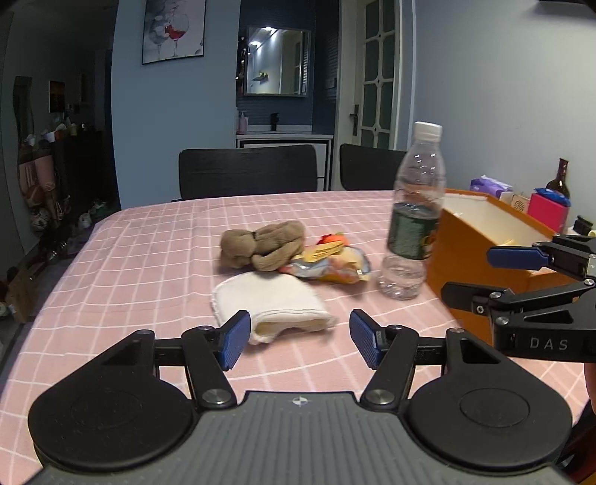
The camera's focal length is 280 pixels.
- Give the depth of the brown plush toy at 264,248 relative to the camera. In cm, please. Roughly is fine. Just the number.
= 39
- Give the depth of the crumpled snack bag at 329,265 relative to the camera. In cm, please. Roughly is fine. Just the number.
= 36
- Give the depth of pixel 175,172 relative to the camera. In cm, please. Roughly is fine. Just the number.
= 184
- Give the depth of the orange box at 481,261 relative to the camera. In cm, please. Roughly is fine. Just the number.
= 27
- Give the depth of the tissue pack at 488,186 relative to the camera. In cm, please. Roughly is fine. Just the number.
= 82
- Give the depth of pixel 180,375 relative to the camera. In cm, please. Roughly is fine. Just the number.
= 23
